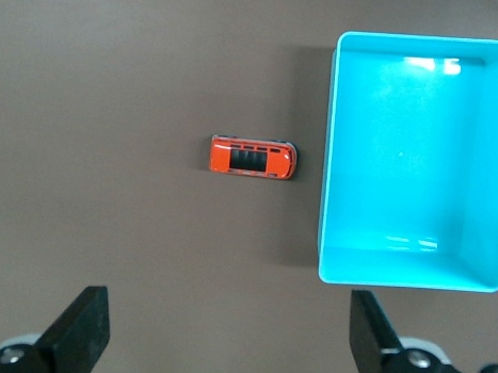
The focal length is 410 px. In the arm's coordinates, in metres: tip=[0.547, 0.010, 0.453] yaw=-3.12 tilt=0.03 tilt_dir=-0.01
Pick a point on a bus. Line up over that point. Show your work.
Bus: pixel (253, 158)
Where the gripper would land: (259, 157)
Gap right in the image ~ -0.008 m
Gap up in the image ~ -0.001 m
Image right, in the arm's axes = (cos(yaw), sin(yaw)) = (cos(-3.12), sin(-3.12)) = (-1.000, -0.022)
Image up, in the arm's axes = (-sin(yaw), cos(yaw)) = (0.022, -1.000)
Move = gap right * image right + gap up * image up = -0.008 * (-1.000, -0.022) + (-0.001) * (0.022, -1.000) = (0.008, 0.001) m
New position = tip + move = (0.547, 0.010) + (0.008, 0.001) = (0.555, 0.011) m
Distance to move = sqrt(0.008**2 + 0.001**2) = 0.008 m
Lined up already (within 0.02 m)? 0.008 < 0.02, so yes
